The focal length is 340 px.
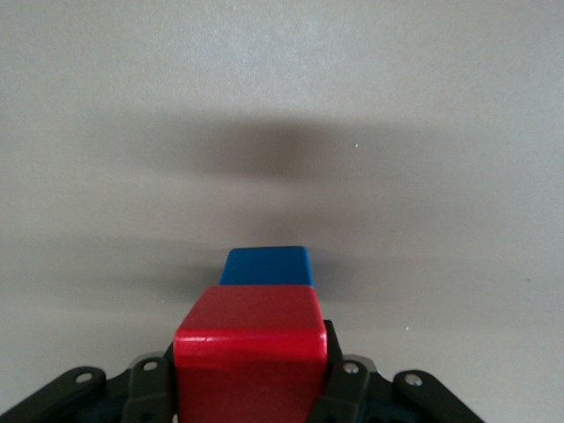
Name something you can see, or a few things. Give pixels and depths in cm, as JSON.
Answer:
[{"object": "red block", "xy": [251, 353], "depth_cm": 11.7}, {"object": "blue block", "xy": [266, 267], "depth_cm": 19.3}]

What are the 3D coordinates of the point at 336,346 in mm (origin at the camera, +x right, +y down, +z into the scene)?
(20, 51, 131)

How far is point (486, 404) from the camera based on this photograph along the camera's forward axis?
0.852 feet

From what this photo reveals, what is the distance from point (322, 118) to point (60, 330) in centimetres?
22.5

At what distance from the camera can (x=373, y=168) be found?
0.659 ft

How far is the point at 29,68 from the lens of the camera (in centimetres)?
18.1

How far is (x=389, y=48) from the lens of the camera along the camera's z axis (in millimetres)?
181

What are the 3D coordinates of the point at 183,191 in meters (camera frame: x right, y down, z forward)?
(-0.060, -0.013, 0.203)

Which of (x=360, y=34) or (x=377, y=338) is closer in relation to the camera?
(x=360, y=34)

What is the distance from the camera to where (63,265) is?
21.7 cm

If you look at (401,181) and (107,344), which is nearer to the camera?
(401,181)

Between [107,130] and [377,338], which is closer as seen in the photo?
[107,130]

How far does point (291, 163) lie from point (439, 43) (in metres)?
0.102

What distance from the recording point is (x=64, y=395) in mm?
100

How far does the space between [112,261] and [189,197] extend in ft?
0.221

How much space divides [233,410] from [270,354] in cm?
2.6

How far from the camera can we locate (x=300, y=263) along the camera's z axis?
19.6 cm

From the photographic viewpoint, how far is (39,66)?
0.181m
